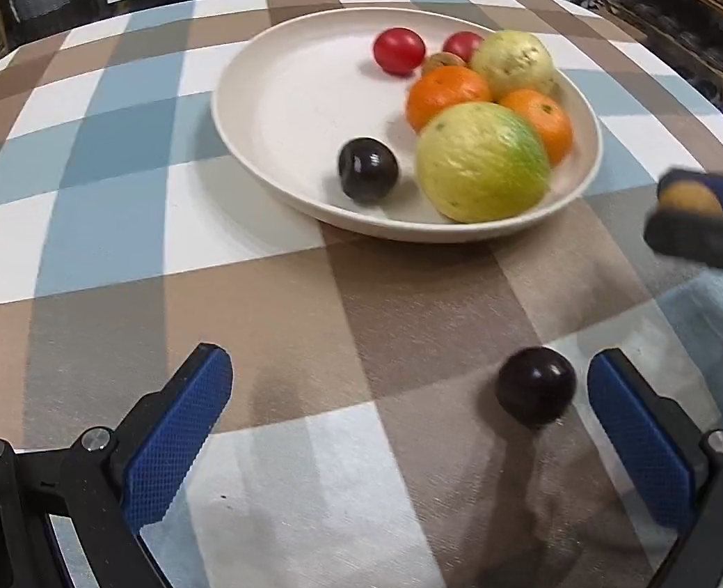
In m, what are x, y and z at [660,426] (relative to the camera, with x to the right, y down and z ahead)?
(0.060, 0.031, 0.070)

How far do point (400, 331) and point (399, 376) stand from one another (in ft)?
0.055

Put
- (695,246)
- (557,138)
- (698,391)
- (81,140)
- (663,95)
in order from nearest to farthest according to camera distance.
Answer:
(695,246), (698,391), (557,138), (81,140), (663,95)

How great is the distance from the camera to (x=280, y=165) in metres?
0.184

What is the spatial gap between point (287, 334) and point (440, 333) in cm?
5.3

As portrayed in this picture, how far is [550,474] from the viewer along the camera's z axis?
0.401 ft

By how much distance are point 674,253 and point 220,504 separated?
16.5 cm

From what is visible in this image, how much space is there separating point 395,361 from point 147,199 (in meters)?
0.130

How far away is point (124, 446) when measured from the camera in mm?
72

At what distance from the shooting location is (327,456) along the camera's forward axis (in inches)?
4.93

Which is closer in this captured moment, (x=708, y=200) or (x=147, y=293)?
(x=708, y=200)

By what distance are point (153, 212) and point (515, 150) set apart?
5.97 inches

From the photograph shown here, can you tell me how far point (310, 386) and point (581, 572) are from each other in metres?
0.109

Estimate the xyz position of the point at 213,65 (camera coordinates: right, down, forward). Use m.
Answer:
(-0.100, -0.143, 0.238)

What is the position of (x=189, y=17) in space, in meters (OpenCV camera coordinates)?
(-0.153, -0.221, 0.283)

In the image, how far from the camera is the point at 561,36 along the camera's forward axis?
30.7 cm

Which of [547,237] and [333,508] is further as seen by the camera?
[547,237]

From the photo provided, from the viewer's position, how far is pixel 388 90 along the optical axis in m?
0.222

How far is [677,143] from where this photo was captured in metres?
0.228

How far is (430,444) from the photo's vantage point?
0.128 meters

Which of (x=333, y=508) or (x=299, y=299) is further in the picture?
(x=299, y=299)

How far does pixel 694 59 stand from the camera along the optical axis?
962 millimetres

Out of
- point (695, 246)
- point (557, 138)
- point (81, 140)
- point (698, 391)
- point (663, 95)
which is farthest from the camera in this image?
point (663, 95)
